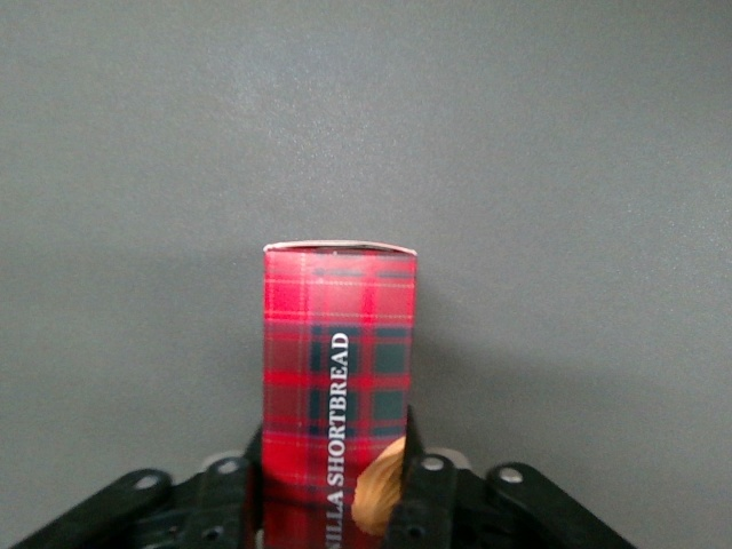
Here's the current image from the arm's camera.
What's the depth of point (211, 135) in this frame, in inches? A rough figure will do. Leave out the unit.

8

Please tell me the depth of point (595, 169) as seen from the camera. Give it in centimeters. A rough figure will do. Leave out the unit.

21

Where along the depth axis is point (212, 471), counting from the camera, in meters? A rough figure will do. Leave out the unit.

0.11

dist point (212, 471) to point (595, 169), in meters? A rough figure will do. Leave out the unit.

0.21

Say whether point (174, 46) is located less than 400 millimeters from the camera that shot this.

yes

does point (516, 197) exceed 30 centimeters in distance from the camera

no

